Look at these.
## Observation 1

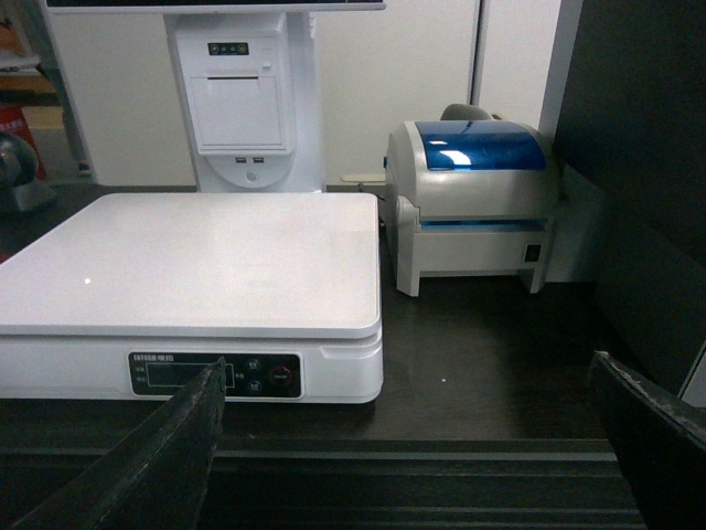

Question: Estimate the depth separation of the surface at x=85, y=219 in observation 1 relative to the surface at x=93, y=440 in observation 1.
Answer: 0.159 metres

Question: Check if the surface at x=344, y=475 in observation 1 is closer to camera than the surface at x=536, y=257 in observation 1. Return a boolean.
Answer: true

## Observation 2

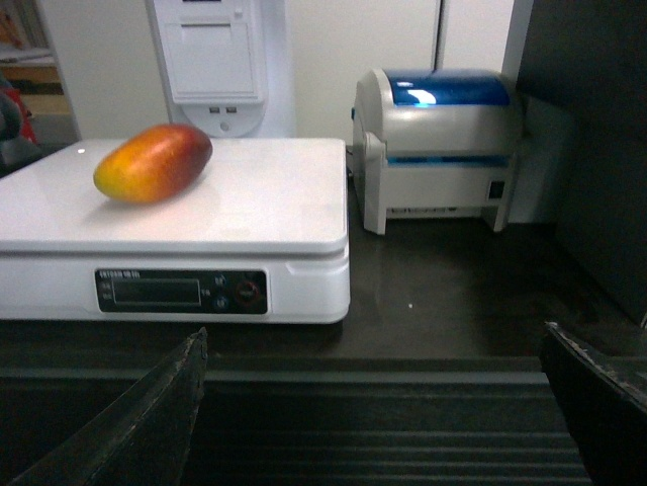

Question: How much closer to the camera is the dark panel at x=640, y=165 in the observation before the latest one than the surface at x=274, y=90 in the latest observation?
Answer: 0.261 metres

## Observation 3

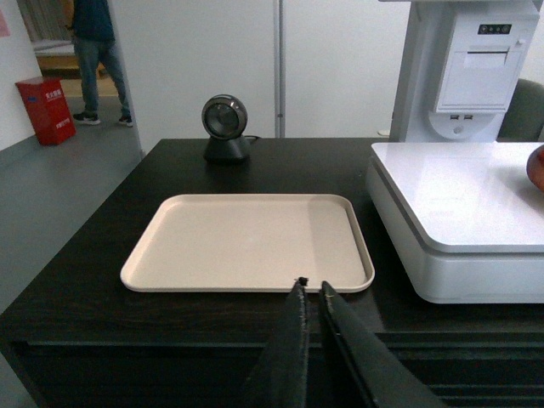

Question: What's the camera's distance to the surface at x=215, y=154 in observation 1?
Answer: 0.588 metres

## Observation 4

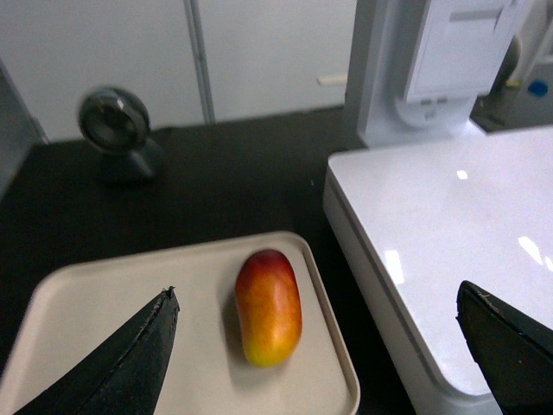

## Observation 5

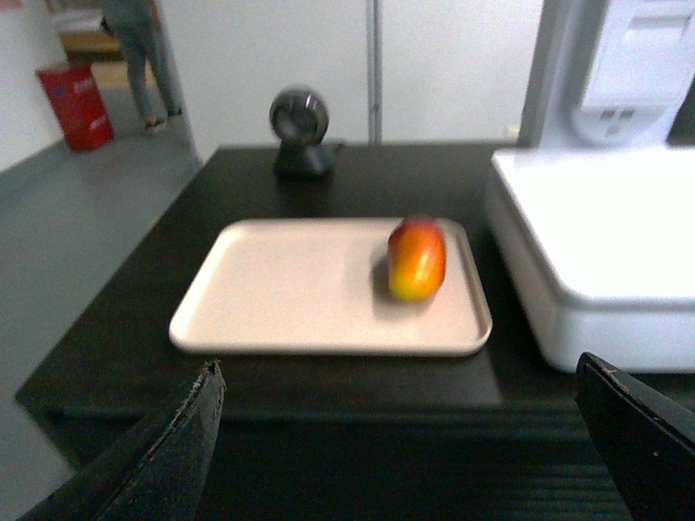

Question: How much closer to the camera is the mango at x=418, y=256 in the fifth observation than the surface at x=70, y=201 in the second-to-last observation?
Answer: 0.076 metres

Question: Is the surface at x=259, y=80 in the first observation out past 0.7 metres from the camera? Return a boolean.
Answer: false

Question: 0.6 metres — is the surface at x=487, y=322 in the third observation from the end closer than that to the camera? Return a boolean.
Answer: true

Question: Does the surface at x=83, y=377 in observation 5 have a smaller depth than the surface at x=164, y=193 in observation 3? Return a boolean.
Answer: true

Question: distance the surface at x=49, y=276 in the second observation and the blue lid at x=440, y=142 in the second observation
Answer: 0.387 metres

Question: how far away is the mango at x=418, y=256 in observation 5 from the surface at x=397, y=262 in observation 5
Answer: 0.021 metres

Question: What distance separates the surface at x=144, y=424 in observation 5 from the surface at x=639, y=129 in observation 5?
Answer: 0.693 metres

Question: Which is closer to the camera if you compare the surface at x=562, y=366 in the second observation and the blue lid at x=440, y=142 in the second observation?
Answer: the surface at x=562, y=366 in the second observation

